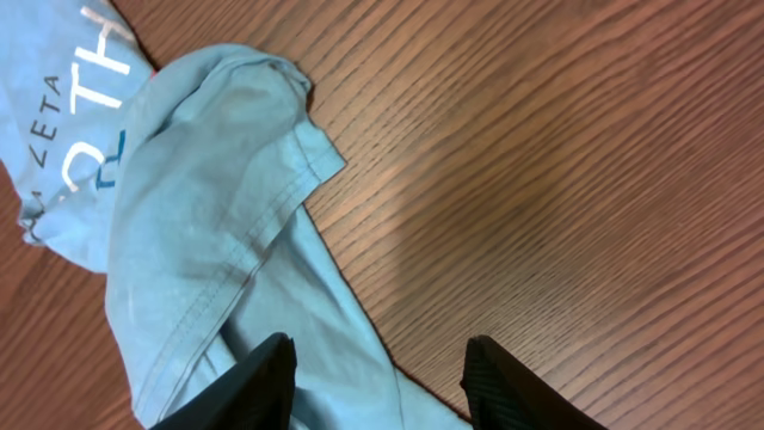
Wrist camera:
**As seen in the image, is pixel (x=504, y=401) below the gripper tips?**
Yes.

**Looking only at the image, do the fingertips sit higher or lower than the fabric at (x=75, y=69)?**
In the image, the fingertips appear lower than the fabric at (x=75, y=69).

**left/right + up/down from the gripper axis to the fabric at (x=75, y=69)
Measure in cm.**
Move 18.8 cm left and 5.4 cm up.

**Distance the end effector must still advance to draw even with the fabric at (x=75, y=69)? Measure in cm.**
Something like 17.8 cm.

